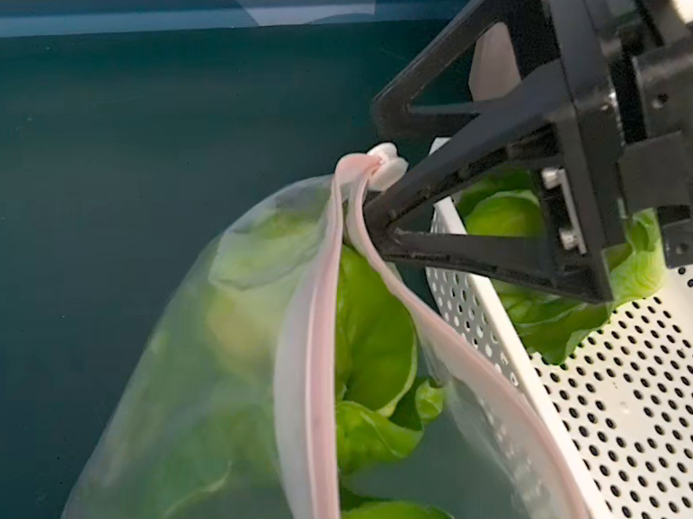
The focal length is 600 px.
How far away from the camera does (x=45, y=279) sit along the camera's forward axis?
1.130 feet

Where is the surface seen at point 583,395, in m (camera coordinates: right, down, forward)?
(0.147, 0.080, 0.376)

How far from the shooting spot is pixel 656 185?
15.7cm

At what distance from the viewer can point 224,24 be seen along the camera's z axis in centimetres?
51.1

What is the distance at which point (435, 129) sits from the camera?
224 millimetres

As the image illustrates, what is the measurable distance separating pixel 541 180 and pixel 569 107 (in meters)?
0.021

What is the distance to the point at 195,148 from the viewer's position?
1.396ft

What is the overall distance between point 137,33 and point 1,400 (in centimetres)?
29.6

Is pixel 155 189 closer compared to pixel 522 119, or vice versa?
pixel 522 119

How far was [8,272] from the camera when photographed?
34.1 centimetres

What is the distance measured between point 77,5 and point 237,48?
12.3 centimetres

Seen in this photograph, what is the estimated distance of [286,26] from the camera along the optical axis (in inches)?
20.90

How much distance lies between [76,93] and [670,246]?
39.9cm

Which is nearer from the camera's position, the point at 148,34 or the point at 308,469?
the point at 308,469

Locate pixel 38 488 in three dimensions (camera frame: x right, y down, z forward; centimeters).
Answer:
(-14.6, 10.2, 28.4)

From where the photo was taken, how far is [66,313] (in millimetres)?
335

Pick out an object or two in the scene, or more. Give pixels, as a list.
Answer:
- zip-top bag (199, 429)
